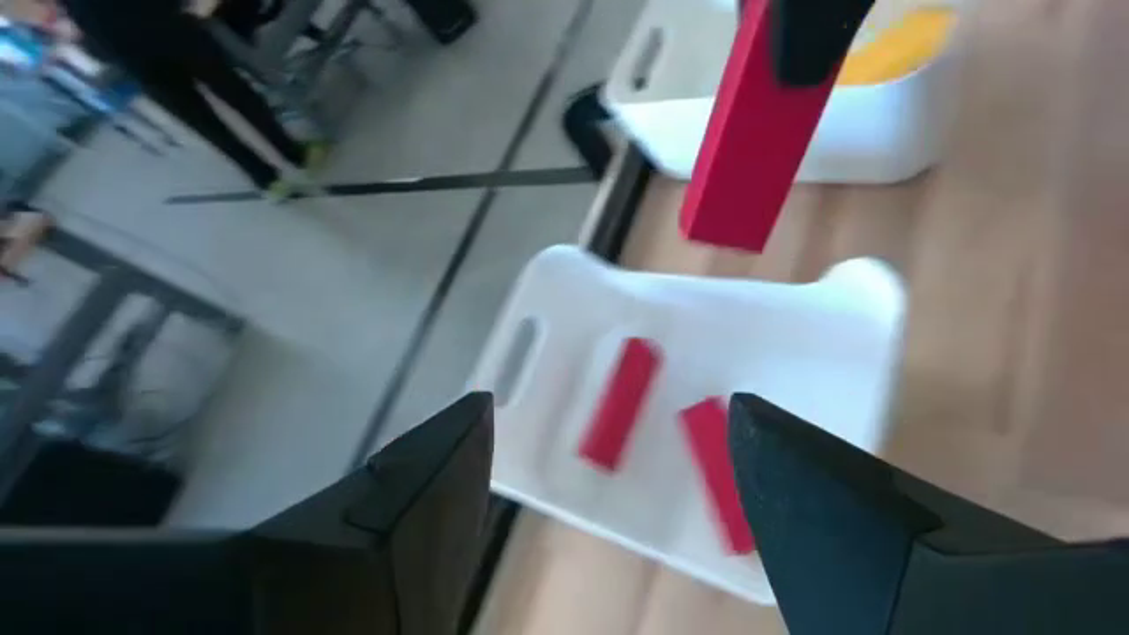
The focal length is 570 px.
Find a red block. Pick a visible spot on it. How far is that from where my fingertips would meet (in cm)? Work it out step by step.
Where the fingertips would meet: pixel (621, 422), depth ~ 11.0 cm
Red block: pixel (702, 417), depth ~ 30.1 cm
Forward = object depth - fingertip depth = 30.1 - 11.0 = 19.1 cm
Right of the fingertips ~ 6.1 cm
Down from the fingertips ~ 3.1 cm
Straight-line distance = sqrt(forward**2 + right**2 + down**2) = sqrt(19.1**2 + 6.1**2 + 3.1**2) = 20.3 cm
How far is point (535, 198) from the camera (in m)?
2.063
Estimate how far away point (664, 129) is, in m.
0.365
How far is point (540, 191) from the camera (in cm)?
206.7
